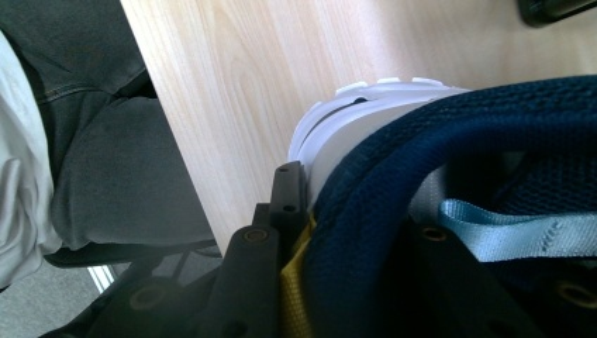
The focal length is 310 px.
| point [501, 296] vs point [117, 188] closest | point [501, 296] |
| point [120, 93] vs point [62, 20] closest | point [62, 20] |
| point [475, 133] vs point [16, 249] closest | point [475, 133] |
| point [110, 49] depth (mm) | 355 |
